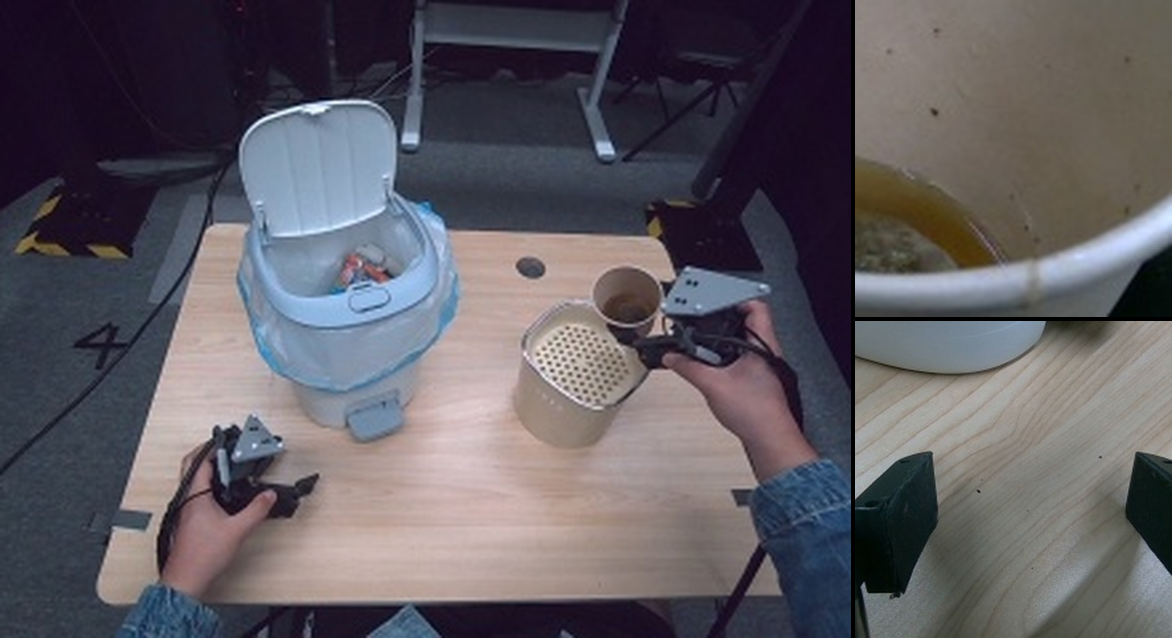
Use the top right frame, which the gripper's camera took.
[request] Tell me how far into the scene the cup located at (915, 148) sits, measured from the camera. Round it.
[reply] I'd say 0.13 m.
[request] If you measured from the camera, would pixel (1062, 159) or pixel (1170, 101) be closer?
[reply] The nearer one is pixel (1170, 101).
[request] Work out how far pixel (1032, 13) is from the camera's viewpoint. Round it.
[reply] Depth: 0.10 m.
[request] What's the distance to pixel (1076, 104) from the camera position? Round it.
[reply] Looks like 0.10 m.
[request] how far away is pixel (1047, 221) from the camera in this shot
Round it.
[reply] Around 0.11 m.
